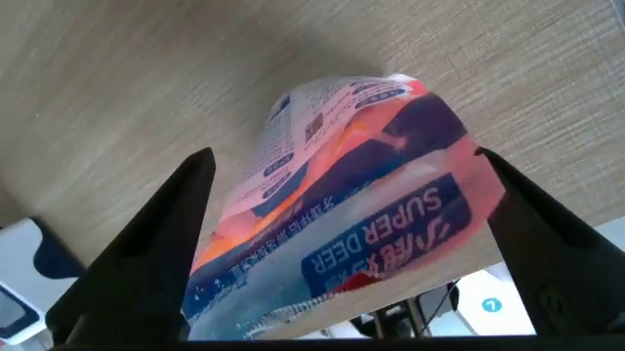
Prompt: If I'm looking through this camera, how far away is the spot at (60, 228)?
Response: 33.4cm

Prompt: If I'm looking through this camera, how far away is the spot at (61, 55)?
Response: 26.3cm

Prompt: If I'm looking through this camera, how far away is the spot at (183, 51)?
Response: 23.9cm

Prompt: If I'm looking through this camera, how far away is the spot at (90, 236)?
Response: 32.6cm

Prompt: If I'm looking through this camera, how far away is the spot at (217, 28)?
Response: 22.8cm

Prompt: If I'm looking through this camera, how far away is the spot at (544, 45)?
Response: 19.4cm

